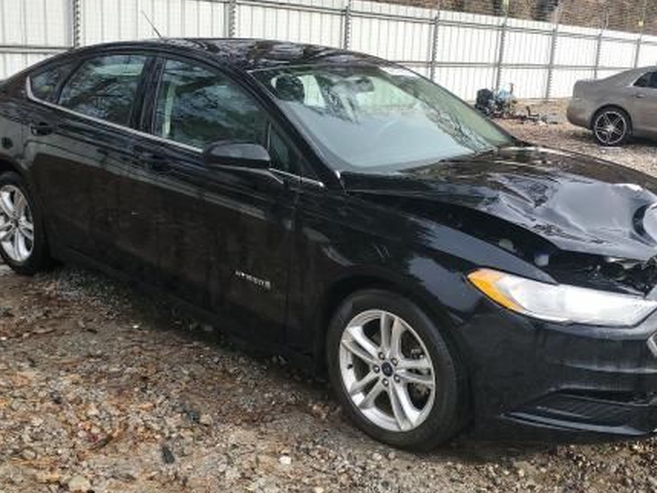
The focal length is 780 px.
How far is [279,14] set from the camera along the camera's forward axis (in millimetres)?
13409

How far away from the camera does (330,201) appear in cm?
330

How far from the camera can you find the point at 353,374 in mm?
3333

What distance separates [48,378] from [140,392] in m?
0.47

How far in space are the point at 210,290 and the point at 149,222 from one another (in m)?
0.55

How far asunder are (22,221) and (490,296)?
340cm

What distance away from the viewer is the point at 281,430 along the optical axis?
3.37 meters

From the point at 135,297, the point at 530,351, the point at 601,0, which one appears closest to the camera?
the point at 530,351

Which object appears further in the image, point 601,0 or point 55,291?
point 601,0

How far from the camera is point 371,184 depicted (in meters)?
3.30

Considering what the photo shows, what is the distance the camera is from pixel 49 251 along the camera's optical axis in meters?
4.92

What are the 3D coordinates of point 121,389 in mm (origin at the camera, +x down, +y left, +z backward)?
(668, 963, -3690)

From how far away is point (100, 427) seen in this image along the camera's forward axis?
11.0 ft

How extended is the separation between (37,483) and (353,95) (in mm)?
2302

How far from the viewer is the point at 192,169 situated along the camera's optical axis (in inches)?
150

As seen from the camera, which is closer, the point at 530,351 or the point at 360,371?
the point at 530,351

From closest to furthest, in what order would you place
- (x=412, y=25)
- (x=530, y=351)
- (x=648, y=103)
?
(x=530, y=351) < (x=648, y=103) < (x=412, y=25)

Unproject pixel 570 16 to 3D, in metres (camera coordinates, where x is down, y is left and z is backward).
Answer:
(-6.76, -7.09, -22.58)

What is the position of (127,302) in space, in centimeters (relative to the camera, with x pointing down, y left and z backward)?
(34, 121, -476)

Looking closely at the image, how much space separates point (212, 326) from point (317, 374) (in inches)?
39.8

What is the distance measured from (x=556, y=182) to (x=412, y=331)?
1.04 metres

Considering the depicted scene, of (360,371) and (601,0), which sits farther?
(601,0)

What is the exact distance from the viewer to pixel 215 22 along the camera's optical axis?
12445 mm
